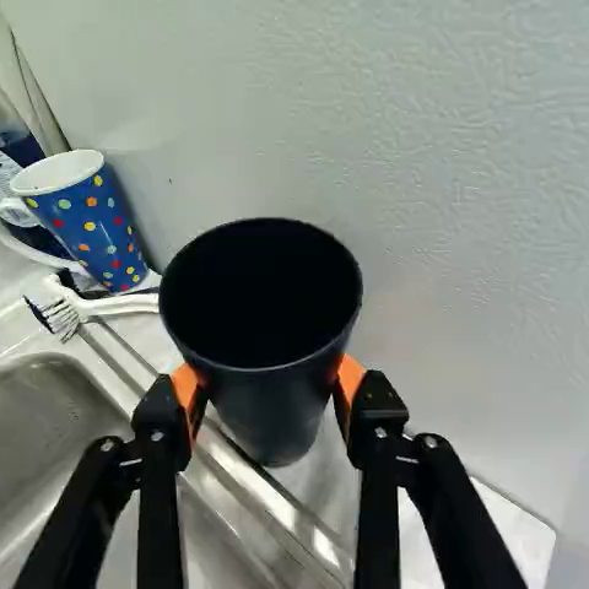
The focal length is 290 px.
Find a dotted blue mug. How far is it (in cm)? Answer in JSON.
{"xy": [68, 190], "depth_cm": 26.5}
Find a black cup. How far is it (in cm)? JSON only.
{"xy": [261, 293], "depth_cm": 16.5}
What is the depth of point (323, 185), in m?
0.15
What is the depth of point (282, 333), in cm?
17.7
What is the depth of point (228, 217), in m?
0.22
